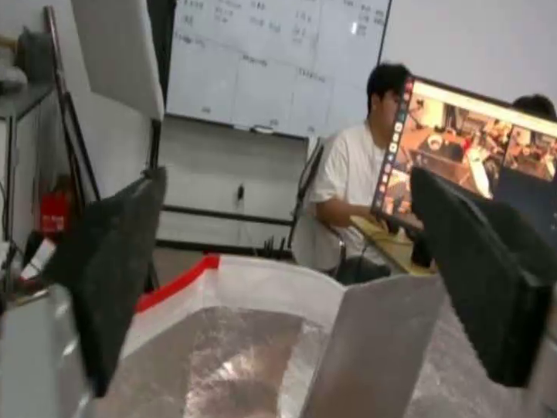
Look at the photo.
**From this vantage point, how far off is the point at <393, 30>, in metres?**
about 3.151 metres

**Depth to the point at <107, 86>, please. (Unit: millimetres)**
about 1702 millimetres

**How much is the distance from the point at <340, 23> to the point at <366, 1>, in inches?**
about 10.2 inches

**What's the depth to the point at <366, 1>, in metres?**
about 2.976 metres

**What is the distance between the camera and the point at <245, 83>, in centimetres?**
about 277.4 centimetres

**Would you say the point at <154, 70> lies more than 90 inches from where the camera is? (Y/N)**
N

